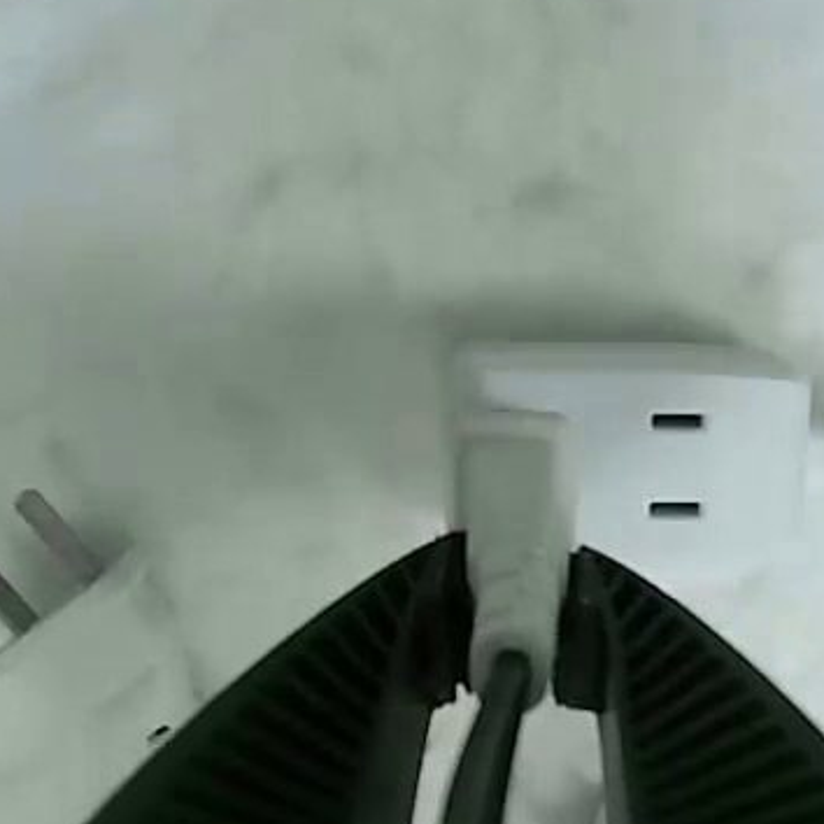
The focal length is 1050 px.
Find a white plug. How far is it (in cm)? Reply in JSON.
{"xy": [506, 501], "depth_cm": 13.7}
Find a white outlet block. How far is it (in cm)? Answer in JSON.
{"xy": [736, 471], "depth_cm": 15.9}
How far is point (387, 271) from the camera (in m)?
0.159
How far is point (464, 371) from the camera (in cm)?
15.6
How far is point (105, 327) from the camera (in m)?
0.157
